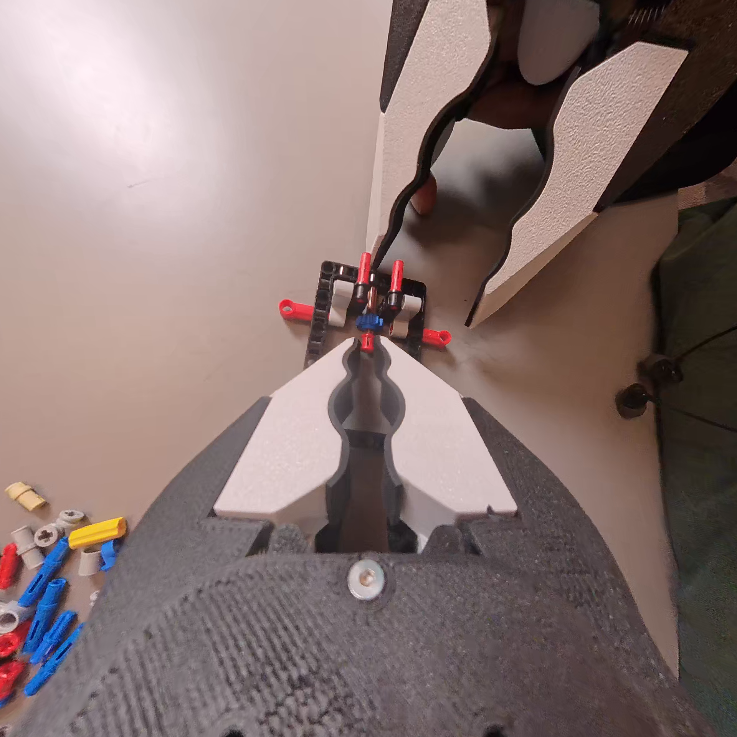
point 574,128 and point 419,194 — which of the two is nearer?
point 574,128

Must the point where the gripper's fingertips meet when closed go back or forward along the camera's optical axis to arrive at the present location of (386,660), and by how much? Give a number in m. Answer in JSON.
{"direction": "back", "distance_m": 0.111}

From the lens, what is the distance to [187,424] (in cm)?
13.9

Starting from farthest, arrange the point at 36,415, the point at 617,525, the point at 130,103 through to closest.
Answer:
the point at 617,525, the point at 130,103, the point at 36,415

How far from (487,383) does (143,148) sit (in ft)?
0.689

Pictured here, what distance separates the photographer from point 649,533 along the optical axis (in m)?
0.188

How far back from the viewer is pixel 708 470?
6.60 inches

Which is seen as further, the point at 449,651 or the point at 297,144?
the point at 297,144

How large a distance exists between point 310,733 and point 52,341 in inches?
6.56

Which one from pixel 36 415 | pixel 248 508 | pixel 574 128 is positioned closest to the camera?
pixel 248 508

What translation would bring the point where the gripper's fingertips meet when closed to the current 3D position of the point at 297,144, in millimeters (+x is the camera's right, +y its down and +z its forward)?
(-38, -106, 13)

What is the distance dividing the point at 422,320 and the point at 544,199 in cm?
7.2

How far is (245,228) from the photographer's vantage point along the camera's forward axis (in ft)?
0.506

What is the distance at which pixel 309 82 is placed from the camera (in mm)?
171

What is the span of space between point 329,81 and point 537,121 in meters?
0.115

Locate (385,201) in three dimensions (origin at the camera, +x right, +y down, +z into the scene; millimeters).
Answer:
(7, -71, 131)

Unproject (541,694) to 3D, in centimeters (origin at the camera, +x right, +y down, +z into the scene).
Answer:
(2.2, 4.2, 3.9)

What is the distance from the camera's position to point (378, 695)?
0.039 m

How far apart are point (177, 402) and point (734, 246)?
0.305 metres

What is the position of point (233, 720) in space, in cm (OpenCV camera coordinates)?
(-1.6, 4.2, 3.7)

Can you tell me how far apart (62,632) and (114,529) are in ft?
0.131

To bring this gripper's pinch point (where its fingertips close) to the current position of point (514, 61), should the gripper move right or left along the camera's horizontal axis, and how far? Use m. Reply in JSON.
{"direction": "right", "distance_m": 0.061}

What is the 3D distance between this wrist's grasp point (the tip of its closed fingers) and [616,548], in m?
0.192

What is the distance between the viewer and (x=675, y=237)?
0.222m

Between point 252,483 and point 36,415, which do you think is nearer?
point 252,483

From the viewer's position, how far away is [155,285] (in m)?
0.142

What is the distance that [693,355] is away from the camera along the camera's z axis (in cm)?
18.2
